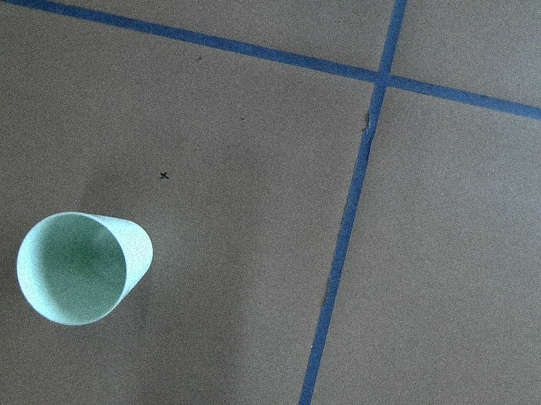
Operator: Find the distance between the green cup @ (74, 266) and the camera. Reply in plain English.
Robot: Somewhere near 31.8 cm.
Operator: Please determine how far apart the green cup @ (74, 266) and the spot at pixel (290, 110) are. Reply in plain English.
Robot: 22.1 cm or so.
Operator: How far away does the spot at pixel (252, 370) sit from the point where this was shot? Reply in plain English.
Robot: Roughly 34.1 cm from the viewpoint.
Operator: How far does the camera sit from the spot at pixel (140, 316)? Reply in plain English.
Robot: Looks like 34.3 cm.
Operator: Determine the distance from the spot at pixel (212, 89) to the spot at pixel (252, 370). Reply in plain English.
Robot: Around 24.7 cm.
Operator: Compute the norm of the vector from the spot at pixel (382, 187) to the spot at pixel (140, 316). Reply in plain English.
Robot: 23.9 cm
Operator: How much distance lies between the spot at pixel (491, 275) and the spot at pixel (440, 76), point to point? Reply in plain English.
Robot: Approximately 17.6 cm.
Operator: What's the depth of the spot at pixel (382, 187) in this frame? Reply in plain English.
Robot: Looks like 33.5 cm.
